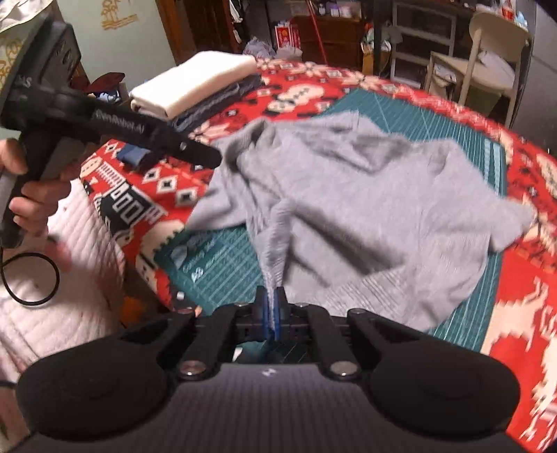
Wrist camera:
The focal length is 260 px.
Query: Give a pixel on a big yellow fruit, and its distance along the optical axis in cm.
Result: can't see any big yellow fruit
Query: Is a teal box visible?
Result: no
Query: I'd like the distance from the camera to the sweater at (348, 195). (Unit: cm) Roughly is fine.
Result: 25
